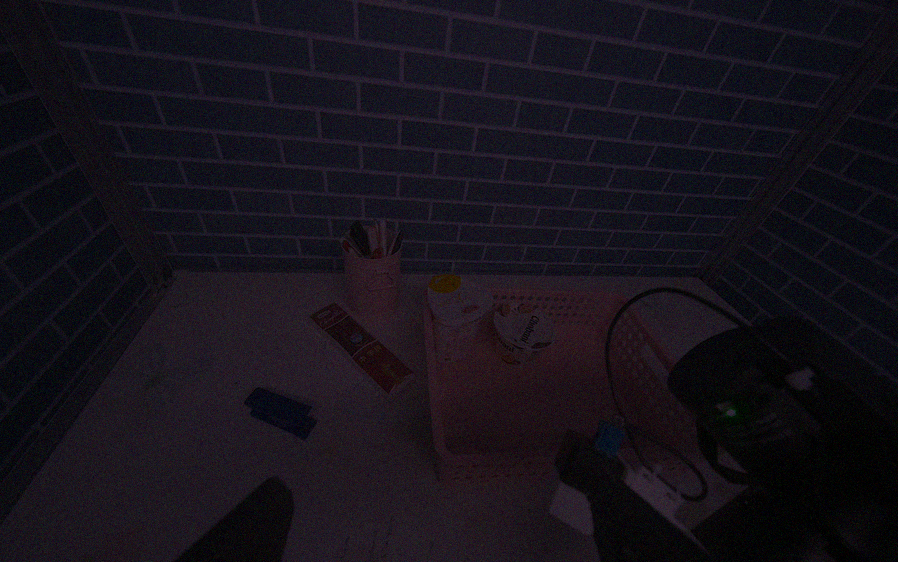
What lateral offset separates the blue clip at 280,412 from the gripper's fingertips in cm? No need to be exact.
18 cm left
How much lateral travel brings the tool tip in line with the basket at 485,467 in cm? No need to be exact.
5 cm right
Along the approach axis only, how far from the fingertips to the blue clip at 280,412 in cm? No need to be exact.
Roughly 21 cm
